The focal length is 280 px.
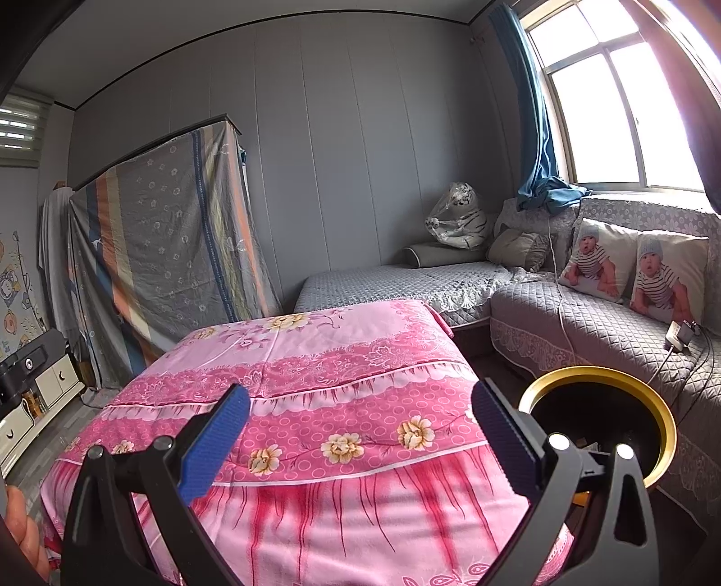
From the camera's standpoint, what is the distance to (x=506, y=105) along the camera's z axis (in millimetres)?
1788

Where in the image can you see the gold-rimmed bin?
[666, 421]

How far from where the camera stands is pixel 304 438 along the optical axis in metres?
0.303

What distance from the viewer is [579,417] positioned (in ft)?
1.103

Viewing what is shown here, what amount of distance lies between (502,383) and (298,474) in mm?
1180

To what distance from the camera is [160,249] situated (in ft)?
4.480

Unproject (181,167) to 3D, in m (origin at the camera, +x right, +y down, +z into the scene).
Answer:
(-1.083, -0.840, 1.261)

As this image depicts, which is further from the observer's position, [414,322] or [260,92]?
[260,92]

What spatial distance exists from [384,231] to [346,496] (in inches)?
80.62

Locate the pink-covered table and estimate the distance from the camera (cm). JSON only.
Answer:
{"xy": [315, 360], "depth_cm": 50.3}

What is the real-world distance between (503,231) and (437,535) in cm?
209.2

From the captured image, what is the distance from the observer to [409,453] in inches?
9.86

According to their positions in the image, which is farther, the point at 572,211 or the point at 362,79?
the point at 362,79

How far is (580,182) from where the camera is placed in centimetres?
146.5

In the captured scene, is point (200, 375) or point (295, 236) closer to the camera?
point (200, 375)

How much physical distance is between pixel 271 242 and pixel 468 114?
81.17 inches

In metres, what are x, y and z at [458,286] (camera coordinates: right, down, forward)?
(0.489, -0.102, 1.324)

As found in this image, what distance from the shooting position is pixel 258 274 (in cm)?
160.2

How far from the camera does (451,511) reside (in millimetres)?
174
